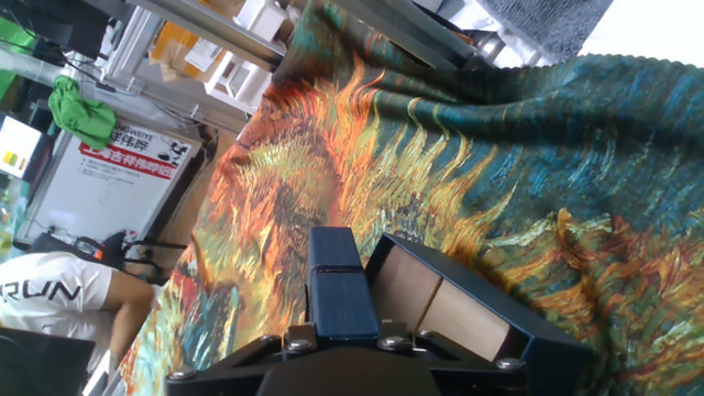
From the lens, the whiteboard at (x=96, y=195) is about 3002 millimetres away.
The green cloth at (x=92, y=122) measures 197 millimetres across.
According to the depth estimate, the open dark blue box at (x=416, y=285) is 363 millimetres from the camera.
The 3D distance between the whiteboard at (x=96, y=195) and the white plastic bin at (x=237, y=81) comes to 1710 millimetres.
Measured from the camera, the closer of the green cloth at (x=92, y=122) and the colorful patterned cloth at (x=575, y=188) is the colorful patterned cloth.
